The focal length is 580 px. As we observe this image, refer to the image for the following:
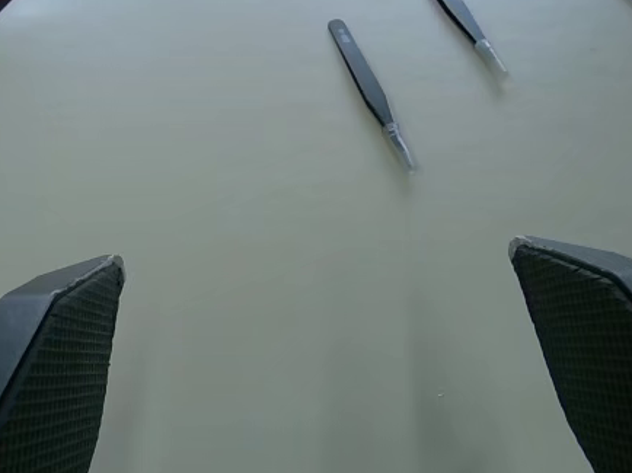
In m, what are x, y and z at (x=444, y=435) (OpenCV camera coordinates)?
(0.029, 0.046, 0.138)

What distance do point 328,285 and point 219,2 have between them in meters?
0.182

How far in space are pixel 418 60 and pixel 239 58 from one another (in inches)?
2.99

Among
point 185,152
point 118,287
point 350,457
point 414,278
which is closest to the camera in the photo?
point 118,287

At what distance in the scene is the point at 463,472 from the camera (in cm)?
13.2

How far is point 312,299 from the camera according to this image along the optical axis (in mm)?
162

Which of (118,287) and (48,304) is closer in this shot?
(48,304)

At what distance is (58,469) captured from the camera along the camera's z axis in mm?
70

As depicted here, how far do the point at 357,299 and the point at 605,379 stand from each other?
0.287ft

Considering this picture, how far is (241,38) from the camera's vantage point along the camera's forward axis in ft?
0.836

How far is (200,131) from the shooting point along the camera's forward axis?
0.695ft

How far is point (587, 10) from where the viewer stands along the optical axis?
263 millimetres

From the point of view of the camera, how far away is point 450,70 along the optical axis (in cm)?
23.4

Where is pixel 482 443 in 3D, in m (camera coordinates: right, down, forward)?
(0.038, 0.047, 0.136)

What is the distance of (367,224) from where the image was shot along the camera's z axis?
181 millimetres

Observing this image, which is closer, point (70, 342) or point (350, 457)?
point (70, 342)

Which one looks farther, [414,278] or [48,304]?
[414,278]

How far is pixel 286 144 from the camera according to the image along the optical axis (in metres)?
0.206

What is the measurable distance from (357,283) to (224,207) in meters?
0.051

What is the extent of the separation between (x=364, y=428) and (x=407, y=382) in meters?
0.016

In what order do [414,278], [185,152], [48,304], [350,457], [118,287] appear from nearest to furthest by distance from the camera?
[48,304]
[118,287]
[350,457]
[414,278]
[185,152]

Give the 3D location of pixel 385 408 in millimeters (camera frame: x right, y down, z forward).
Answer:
(16, 41, 142)

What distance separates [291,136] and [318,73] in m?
0.041
